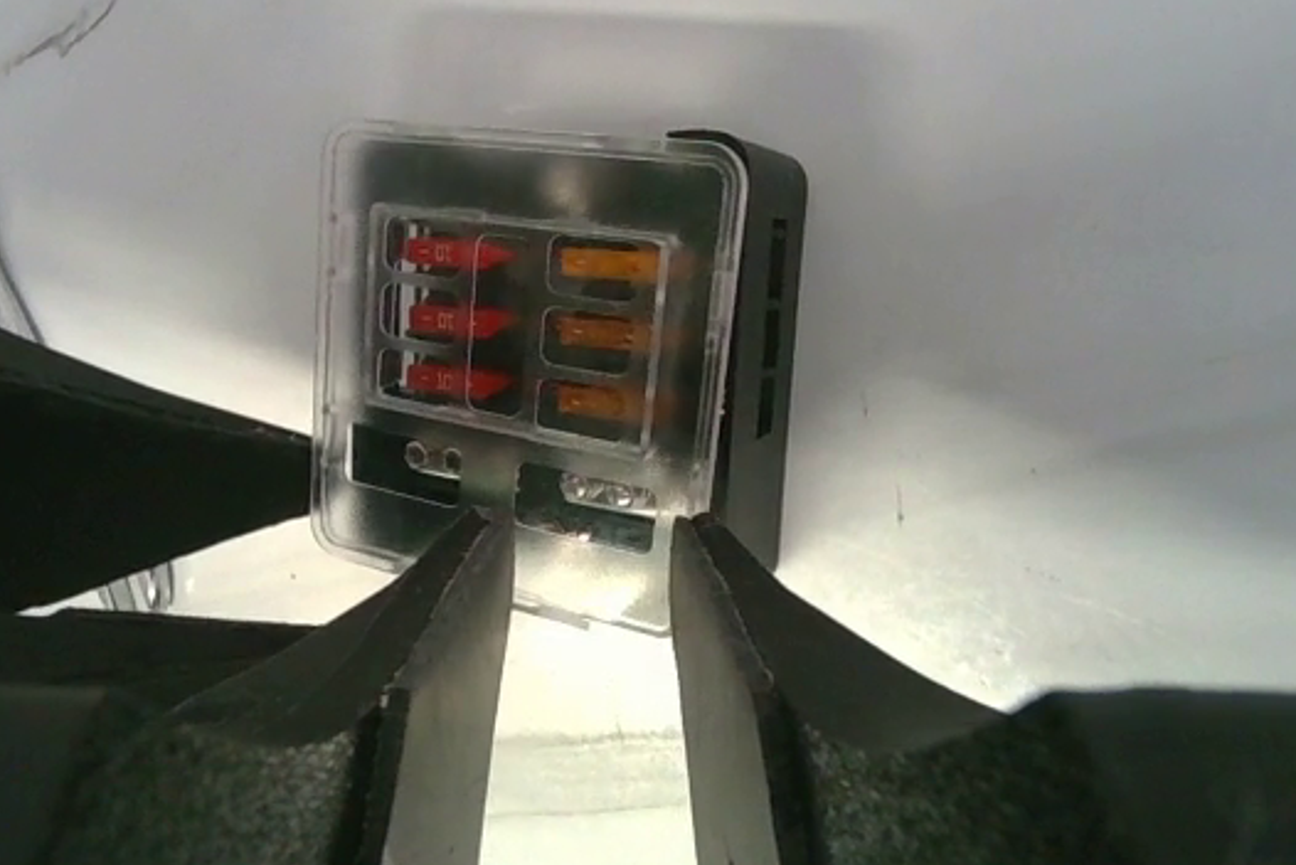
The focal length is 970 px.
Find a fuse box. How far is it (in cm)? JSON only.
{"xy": [555, 346], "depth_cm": 17.6}
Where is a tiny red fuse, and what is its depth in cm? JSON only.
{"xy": [439, 321], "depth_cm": 18.6}
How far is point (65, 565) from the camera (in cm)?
19.2
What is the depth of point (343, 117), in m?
0.240
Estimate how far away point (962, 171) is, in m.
0.171
